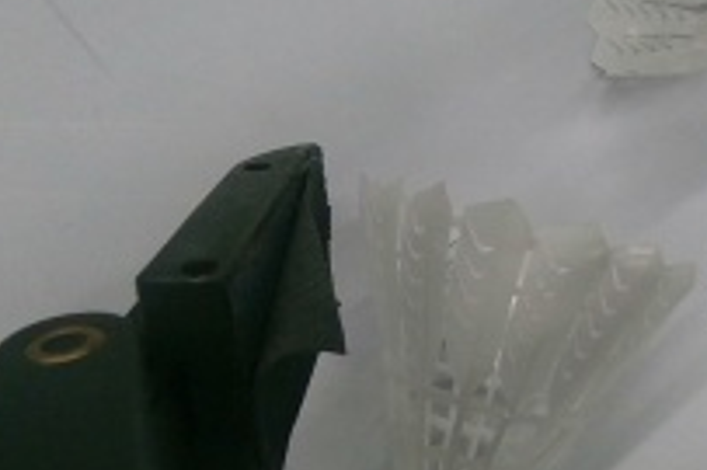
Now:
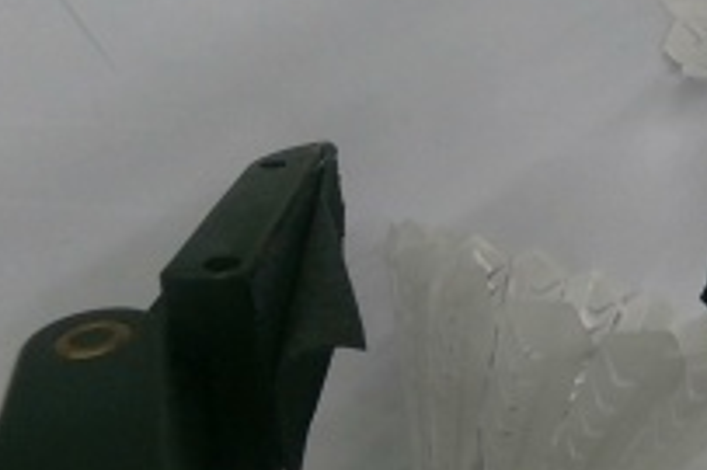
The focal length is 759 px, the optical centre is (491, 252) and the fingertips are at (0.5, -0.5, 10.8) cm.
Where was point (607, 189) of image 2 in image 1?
[549, 174]
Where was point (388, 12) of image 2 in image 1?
[355, 30]
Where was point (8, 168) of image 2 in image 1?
[15, 164]
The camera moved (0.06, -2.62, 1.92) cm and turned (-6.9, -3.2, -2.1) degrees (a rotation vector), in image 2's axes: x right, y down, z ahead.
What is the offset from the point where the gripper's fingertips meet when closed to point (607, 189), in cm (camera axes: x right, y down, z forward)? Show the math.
Match in image 1: (549, 174)
Lens distortion: small
Without the rotation = (549, 174) rotated by (6.9, 3.2, 2.1) degrees = (598, 82)
Disparity in y = 82 - 189 = -107 px
Pixels from centre = 82 - 252 = -170 px
Depth = (focal length * move down - pixels from centre * move ahead) / disparity = (759 * (-2.62) - (-170) * 1.92) / (-107) = (-1988.58 - (-326.4)) / (-107) = -1662.18 / (-107) = 15.5 cm
Right of the camera = (x - centre x) * depth / focal length = (607 - 491) * 15.5 / 759 = 2.4 cm
Down from the camera = (y - centre y) * depth / focal length = (189 - 252) * 15.5 / 759 = -1.3 cm
Offset = (right, down, depth) - fingertips = (2.4, -1.3, 15.5) - (0.5, -0.5, 10.8) = (1.9, -0.8, 4.7) cm
Between the fingers? no
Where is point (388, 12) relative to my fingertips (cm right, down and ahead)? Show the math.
Match in image 1: (355, 30)
Lens distortion: small
Without the rotation = (355, 30) rotated by (6.9, 3.2, 2.1) degrees = (404, -75)
Disparity in y = -75 - 12 = -87 px
Pixels from centre = -75 - 252 = -327 px
Depth = (focal length * move down - pixels from centre * move ahead) / disparity = (759 * (-2.62) - (-327) * 1.92) / (-87) = (-1988.58 - (-627.84)) / (-87) = -1360.74 / (-87) = 15.6 cm
Right of the camera = (x - centre x) * depth / focal length = (388 - 491) * 15.6 / 759 = -2.1 cm
Down from the camera = (y - centre y) * depth / focal length = (12 - 252) * 15.6 / 759 = -4.9 cm
Offset = (right, down, depth) - fingertips = (-2.1, -4.9, 15.6) - (0.5, -0.5, 10.8) = (-2.6, -4.4, 4.8) cm
Between the fingers? no
